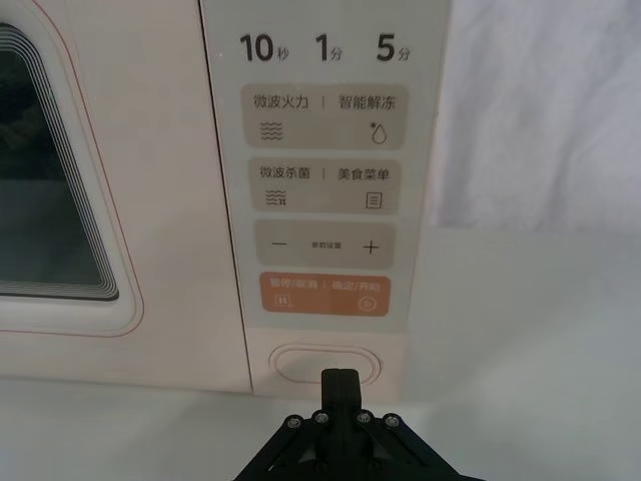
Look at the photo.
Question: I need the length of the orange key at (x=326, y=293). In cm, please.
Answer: about 5.8 cm

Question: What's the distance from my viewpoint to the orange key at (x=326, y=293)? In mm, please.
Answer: about 177 mm

